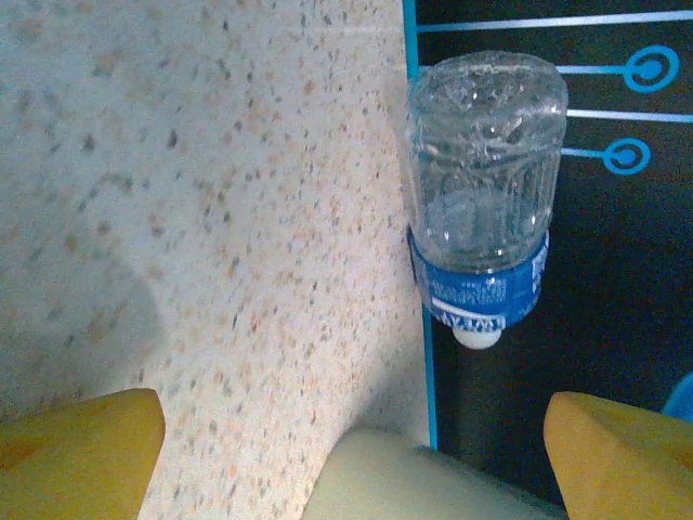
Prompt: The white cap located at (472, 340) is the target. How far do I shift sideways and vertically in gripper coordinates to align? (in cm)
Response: 7.0 cm right / 8.1 cm down.

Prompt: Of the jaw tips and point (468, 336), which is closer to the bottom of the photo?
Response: The jaw tips.

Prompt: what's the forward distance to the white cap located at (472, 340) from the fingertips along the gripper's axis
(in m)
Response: 0.132 m.

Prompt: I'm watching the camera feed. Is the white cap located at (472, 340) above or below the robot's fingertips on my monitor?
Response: Above.

